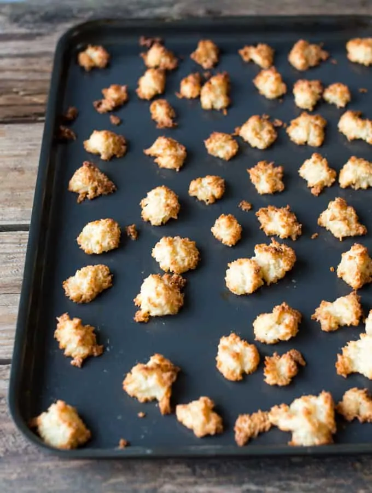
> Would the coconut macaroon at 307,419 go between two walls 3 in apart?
yes
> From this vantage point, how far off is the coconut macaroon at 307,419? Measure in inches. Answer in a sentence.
The coconut macaroon at 307,419 is at a depth of 27.7 in.
